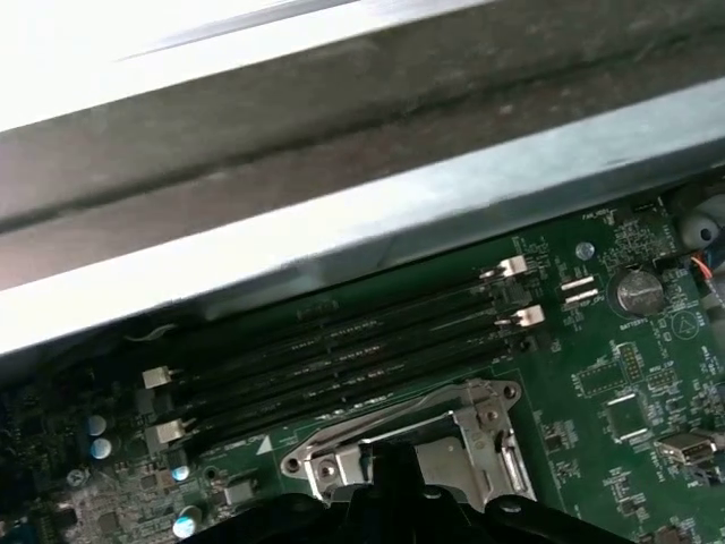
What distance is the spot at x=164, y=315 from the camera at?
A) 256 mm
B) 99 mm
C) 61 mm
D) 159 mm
D
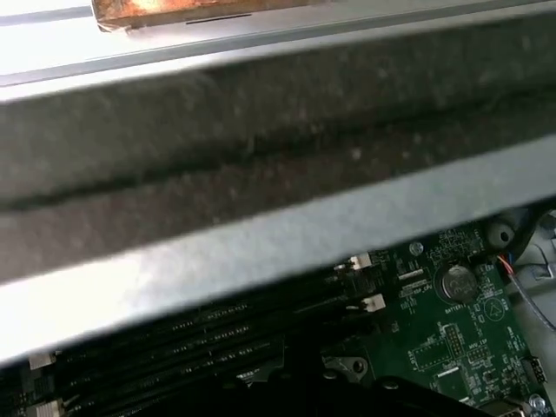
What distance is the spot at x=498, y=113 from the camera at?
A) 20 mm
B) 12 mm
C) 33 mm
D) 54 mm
C
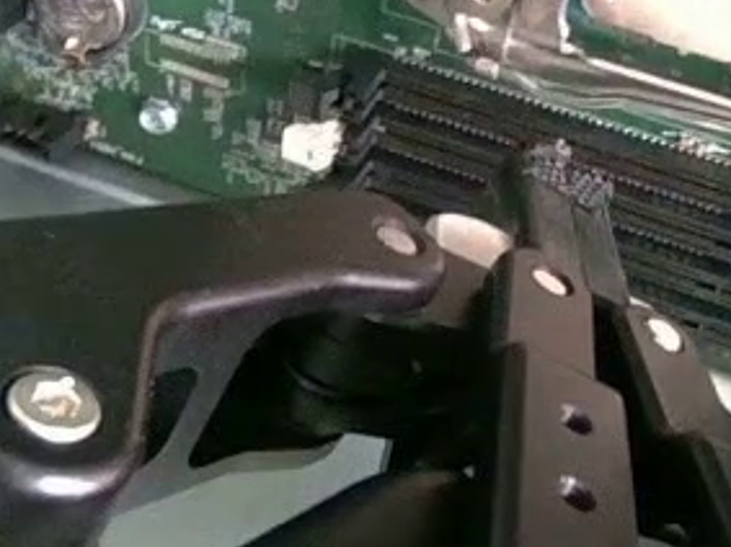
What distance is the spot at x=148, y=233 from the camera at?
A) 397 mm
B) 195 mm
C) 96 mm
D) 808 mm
C
